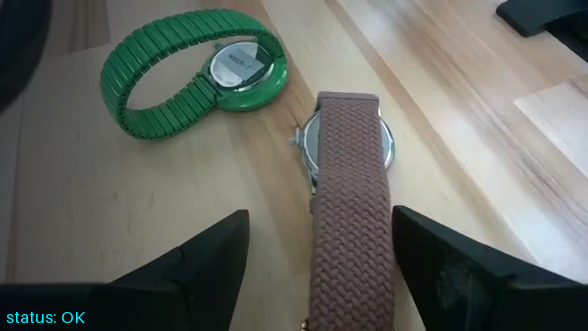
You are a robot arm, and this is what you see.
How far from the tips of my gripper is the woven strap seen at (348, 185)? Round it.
2 cm

